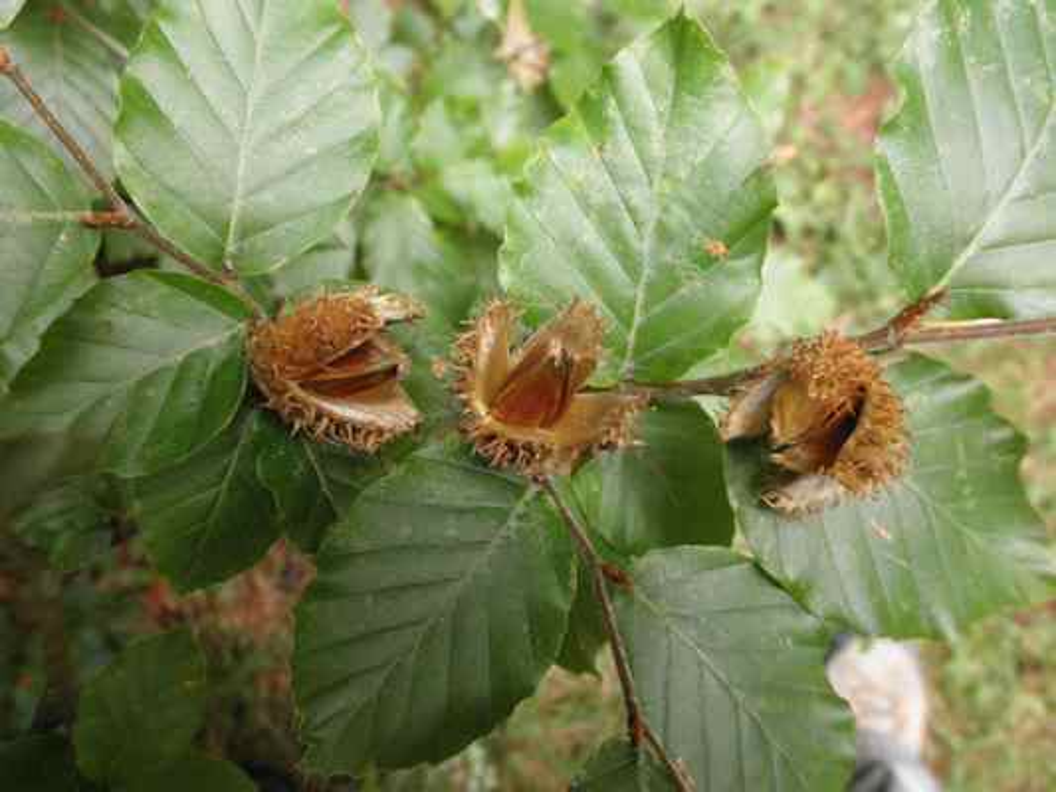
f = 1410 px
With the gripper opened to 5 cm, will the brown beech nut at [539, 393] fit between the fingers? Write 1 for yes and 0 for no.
1
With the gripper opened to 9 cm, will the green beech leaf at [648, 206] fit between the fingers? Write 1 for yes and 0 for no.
1
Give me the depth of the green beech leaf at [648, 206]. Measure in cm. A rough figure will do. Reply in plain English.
The z-distance from the camera to the green beech leaf at [648, 206] is 22 cm.
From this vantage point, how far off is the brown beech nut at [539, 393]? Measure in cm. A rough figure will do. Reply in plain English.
From where the picture was taken, the brown beech nut at [539, 393] is about 21 cm away.
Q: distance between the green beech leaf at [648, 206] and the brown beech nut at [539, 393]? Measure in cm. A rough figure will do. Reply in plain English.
The estimated distance from the brown beech nut at [539, 393] to the green beech leaf at [648, 206] is 4 cm.
